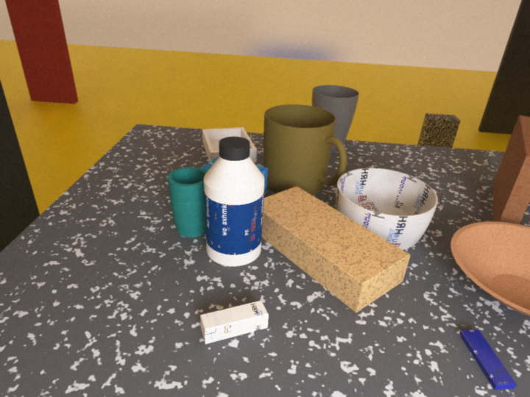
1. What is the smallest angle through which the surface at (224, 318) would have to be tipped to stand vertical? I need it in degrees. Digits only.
90
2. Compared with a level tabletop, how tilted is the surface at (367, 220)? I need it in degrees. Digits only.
87
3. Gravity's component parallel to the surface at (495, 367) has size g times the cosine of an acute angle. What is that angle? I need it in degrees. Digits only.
90
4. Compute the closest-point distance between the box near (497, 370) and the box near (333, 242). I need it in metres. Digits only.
0.072
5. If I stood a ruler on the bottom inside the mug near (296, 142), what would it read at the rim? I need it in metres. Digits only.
0.095
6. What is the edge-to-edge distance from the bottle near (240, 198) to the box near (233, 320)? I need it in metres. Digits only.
0.070
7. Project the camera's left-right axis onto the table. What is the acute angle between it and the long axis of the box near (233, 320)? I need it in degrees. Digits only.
20
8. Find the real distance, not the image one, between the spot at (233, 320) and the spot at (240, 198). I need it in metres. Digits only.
0.113
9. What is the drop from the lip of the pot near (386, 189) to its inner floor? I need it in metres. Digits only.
0.048
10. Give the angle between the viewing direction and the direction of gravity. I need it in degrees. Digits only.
59
